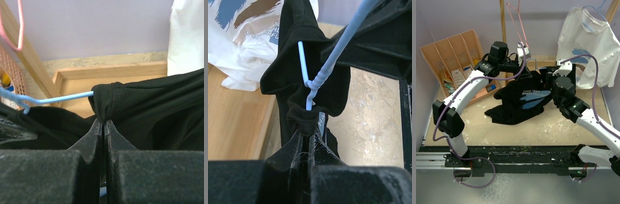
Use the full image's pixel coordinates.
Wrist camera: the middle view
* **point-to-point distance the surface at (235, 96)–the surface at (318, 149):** 17.1 inches
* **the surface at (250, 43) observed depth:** 18.4 inches
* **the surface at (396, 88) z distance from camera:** 20.6 inches
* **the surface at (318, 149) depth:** 3.7 inches
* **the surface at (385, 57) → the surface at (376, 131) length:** 14.1 inches
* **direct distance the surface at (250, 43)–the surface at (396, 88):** 18.4 inches
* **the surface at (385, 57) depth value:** 5.7 inches
